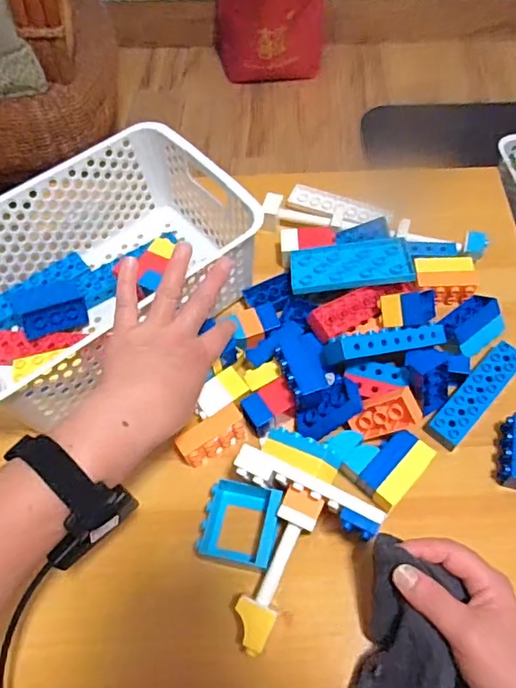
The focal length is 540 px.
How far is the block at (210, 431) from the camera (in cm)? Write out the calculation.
Edge pixels: (179, 455), (244, 419)
Physical span ≈ 7.0 cm
Span in the image = √((244 - 179)² + (455 - 419)²) = 74 px
Distance from the camera = focal length · physical span / span in the image = 540 · 7.0 / 74 = 51.1 cm
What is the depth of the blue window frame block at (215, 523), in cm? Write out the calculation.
Edge pixels: (249, 484), (231, 564)
Physical span ≈ 7.1 cm
Span in the image = √((249 - 231)² + (564 - 484)²) = 82 px
Distance from the camera = focal length · physical span / span in the image = 540 · 7.1 / 82 = 46.8 cm
